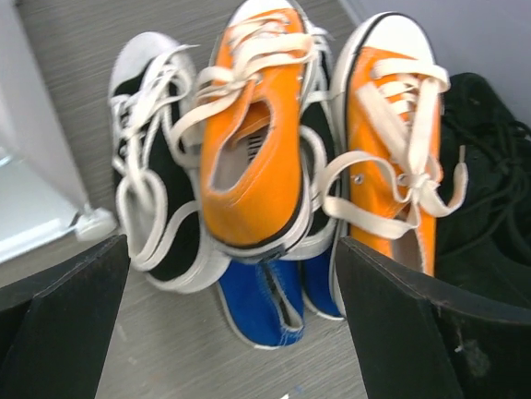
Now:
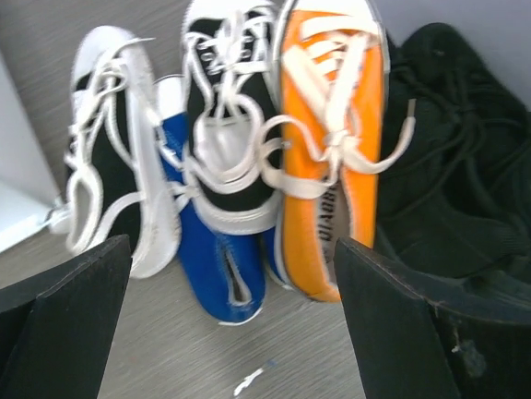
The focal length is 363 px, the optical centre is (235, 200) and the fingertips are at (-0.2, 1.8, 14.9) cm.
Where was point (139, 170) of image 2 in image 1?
[195, 179]
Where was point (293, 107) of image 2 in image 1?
[365, 143]
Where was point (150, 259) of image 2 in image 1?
[204, 274]
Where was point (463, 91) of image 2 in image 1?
[512, 144]
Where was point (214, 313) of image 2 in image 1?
[251, 336]
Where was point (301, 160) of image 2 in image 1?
[376, 197]
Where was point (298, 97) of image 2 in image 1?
[372, 134]
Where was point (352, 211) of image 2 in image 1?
[422, 251]
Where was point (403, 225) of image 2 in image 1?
[451, 266]
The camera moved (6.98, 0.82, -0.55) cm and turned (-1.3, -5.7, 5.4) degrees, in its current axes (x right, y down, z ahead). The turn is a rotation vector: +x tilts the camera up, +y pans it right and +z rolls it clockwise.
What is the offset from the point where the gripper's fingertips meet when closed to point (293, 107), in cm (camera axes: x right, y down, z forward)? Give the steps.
Same point in image 1: (365, 143)
Lens distortion: small
Corrected for the turn = (365, 143) rotated by (1.3, 5.7, -5.4) degrees = (401, 118)
Disparity in x = 401 - 293 = 108 px
Pixels from centre = 401 - 235 = 166 px
Depth = (focal length * move right - pixels from centre * move ahead) / disparity = (363 * 6.98 - 166 * (-0.55)) / 108 = (2533.74 - (-91.3)) / 108 = 2625.04 / 108 = 24.3 cm
Right of the camera = (x - centre x) * depth / focal length = (293 - 235) * 24.3 / 363 = 3.9 cm
Down from the camera = (y - centre y) * depth / focal length = (107 - 200) * 24.3 / 363 = -6.2 cm
Offset = (right, down, depth) - fingertips = (3.9, -6.2, 24.3) - (-0.2, 1.8, 14.9) = (4.1, -8.0, 9.4) cm
Is that point where the fingertips would close? no
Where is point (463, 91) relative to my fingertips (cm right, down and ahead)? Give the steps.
Same point in image 1: (512, 144)
Lens distortion: small
Corrected for the turn = (512, 144) rotated by (1.3, 5.7, -5.4) degrees = (568, 100)
Disparity in x = 568 - 463 = 105 px
Pixels from centre = 568 - 235 = 333 px
Depth = (focal length * move right - pixels from centre * move ahead) / disparity = (363 * 6.98 - 333 * (-0.55)) / 105 = (2533.74 - (-183.15)) / 105 = 2716.89 / 105 = 25.9 cm
Right of the camera ~ 16.5 cm
Down from the camera ~ -7.8 cm
Offset = (right, down, depth) - fingertips = (16.5, -7.8, 25.9) - (-0.2, 1.8, 14.9) = (16.7, -9.6, 11.0) cm
Is that point where the fingertips would close? no
